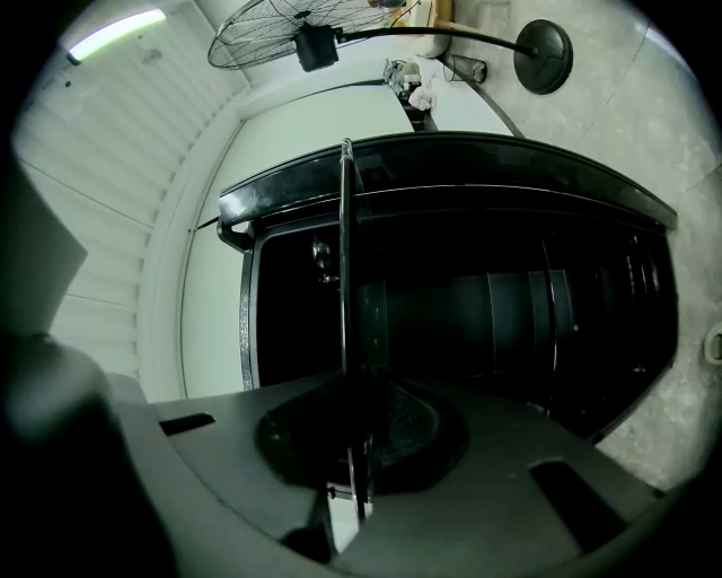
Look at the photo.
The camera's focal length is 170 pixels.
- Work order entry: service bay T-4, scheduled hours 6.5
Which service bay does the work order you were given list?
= Bay T-4
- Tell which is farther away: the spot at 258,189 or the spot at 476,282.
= spot at 476,282
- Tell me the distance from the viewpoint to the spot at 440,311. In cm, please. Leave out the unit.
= 42.9
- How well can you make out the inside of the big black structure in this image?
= Not well, because its interior is so dark that most of the detail is lost in shadow.
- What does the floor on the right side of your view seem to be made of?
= It looks like bare grey concrete.
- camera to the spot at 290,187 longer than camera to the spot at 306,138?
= No.
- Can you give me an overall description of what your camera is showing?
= I'm looking through a round, wide-angle view at a large, dark, glossy structure with a black interior, with part of my gripper in the foreground. Around it are a pale ridged wall and a grey floor. A fan and some clutter are visible near the top.
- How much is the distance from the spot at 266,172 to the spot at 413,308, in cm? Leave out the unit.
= 41.9
